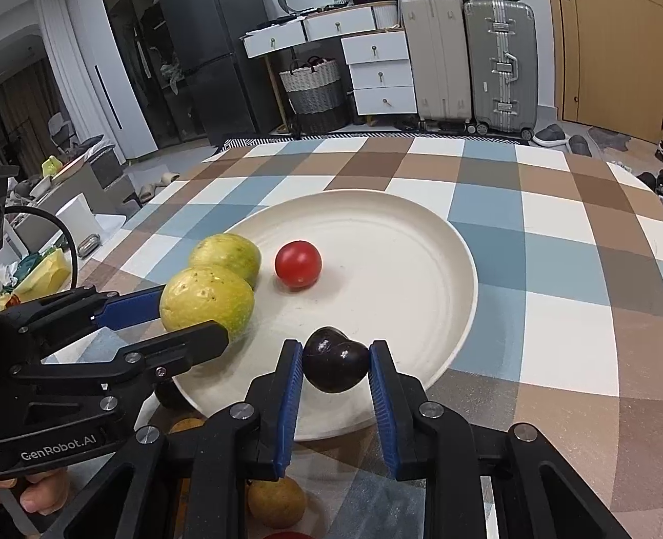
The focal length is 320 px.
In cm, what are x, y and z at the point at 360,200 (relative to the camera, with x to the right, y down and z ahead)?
(2.3, -5.5, 24.7)

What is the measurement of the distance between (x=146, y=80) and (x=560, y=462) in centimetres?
409.0

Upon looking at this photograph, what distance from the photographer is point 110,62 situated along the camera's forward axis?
233.5 centimetres

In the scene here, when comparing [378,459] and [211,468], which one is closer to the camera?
[211,468]

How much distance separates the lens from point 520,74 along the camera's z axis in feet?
4.28

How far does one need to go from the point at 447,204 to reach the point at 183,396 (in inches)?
9.53

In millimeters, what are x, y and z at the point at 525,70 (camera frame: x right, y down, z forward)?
(1107, -1143, 1274)

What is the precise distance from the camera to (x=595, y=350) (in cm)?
12.8

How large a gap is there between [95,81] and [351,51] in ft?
10.15

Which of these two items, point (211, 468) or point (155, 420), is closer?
point (211, 468)

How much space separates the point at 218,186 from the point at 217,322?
32.4 centimetres

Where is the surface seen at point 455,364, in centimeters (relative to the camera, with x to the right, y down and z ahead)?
(6.5, 5.0, 15.1)

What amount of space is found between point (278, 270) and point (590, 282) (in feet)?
0.70

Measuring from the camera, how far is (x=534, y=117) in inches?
57.00

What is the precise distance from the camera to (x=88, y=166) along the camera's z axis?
3.412 ft

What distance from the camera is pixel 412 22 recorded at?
4.542ft

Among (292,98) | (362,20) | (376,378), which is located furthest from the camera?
(292,98)

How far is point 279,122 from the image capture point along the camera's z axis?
2649 millimetres

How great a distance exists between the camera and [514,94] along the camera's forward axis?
1.41 m

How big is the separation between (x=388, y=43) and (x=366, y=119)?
64.1cm

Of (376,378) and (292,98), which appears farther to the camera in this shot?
(292,98)

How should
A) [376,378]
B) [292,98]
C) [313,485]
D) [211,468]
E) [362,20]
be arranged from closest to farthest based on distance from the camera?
[211,468] < [376,378] < [313,485] < [362,20] < [292,98]

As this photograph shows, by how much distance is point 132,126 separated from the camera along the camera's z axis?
2.97 meters
